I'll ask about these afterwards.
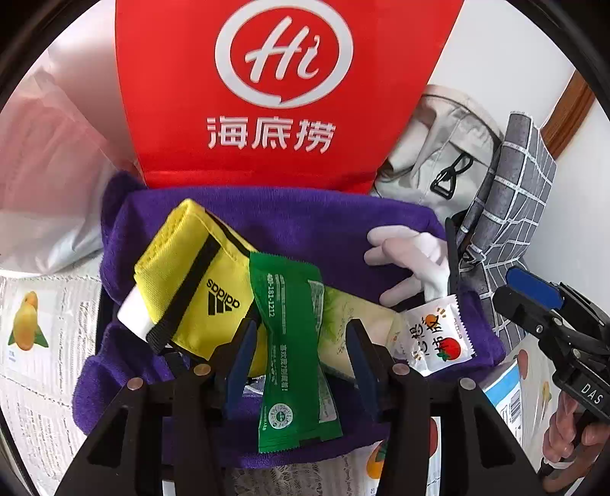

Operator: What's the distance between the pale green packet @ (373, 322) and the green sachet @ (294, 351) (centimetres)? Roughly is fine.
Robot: Around 6 cm.
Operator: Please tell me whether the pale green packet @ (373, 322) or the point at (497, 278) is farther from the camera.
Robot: The point at (497, 278) is more distant.
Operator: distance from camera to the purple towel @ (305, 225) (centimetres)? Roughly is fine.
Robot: Somewhere near 22 cm.
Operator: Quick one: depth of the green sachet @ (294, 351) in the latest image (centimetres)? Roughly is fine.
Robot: About 13 cm from the camera.
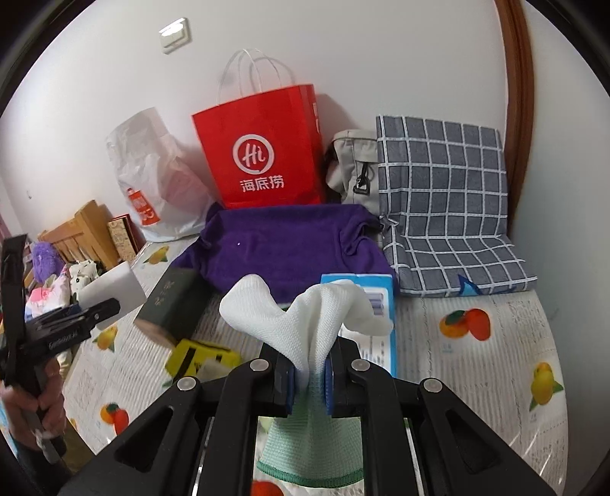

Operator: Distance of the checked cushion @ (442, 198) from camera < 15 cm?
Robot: No.
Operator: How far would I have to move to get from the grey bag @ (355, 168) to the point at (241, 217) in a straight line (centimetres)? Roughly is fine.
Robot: Close to 26 cm.
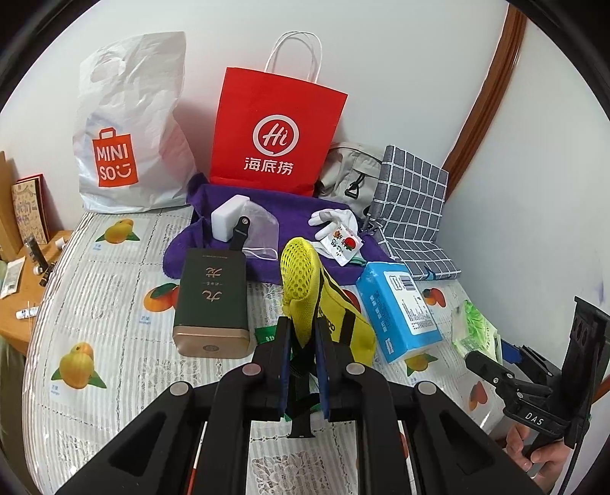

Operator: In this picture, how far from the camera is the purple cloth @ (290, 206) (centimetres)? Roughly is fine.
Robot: 49 cm, roughly.
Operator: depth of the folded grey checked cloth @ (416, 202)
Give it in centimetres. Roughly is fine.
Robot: It's roughly 51 cm from the lens.
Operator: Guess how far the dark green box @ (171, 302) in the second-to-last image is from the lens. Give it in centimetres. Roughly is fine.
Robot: 29 cm from the camera.
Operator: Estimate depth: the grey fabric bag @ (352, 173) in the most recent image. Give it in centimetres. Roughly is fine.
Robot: About 50 cm from the camera.
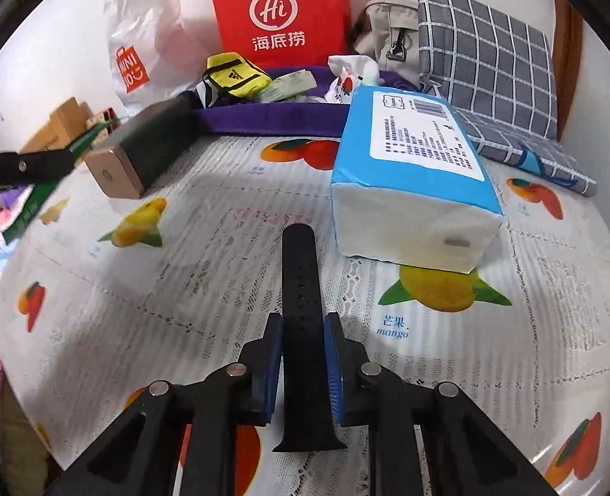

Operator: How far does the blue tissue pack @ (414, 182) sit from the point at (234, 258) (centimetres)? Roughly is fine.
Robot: The distance is about 11 cm.
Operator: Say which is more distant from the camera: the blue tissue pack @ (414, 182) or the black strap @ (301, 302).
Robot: The black strap, by depth.
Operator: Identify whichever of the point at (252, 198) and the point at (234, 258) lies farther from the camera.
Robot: I think the point at (252, 198).
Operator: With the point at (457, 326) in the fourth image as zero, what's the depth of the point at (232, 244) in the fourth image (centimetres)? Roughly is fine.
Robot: Roughly 5 cm.
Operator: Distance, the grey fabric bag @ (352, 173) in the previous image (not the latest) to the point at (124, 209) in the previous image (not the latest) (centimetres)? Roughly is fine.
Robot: 49 cm
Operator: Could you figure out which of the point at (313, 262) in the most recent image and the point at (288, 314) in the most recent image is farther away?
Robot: The point at (313, 262) in the most recent image, it's more distant.
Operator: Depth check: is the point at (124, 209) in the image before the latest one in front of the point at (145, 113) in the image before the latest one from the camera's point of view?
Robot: No.
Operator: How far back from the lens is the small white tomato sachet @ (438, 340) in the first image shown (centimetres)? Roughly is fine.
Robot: It's roughly 16 cm from the lens.
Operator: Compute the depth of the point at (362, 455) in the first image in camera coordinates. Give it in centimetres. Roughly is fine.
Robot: The depth is 14 cm.
